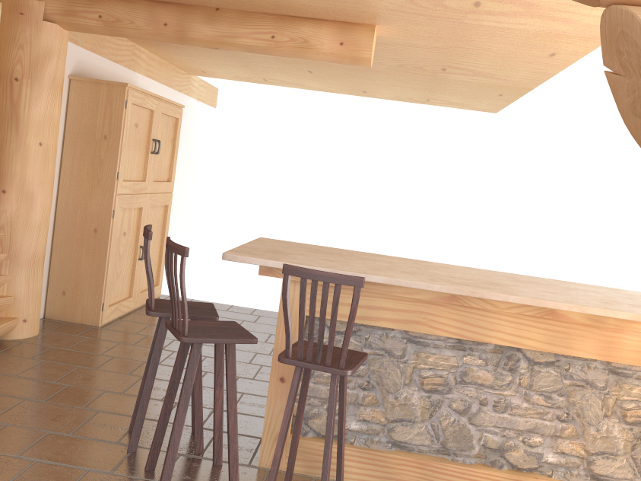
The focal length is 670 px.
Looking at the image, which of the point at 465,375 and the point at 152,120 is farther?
the point at 152,120

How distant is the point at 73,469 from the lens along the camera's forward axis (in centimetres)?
373

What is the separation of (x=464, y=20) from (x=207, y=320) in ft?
9.45

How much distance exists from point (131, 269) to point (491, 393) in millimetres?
4660

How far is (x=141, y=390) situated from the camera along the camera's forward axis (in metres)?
4.28

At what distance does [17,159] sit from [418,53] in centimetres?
372

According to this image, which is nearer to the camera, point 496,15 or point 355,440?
point 355,440

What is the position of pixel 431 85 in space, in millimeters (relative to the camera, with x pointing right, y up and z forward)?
(1352, 1884, 8154)

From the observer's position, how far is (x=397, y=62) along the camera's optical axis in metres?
6.96

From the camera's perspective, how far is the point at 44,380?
502 centimetres

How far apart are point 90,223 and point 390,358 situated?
3.87 m

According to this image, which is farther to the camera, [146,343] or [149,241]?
[146,343]

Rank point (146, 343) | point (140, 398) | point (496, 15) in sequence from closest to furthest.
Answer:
point (140, 398)
point (496, 15)
point (146, 343)

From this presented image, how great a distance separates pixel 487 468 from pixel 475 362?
62 centimetres

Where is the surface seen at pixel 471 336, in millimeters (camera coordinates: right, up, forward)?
(869, -547, 3882)

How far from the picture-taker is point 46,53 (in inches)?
227

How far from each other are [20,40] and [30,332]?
2536mm

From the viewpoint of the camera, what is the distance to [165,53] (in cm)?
849

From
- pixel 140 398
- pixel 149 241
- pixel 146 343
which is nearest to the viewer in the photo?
pixel 149 241

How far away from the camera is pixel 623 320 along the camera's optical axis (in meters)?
3.75

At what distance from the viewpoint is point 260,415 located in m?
4.91

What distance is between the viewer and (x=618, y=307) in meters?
3.82

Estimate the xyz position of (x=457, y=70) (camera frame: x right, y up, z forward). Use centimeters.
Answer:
(142, 176, 693)
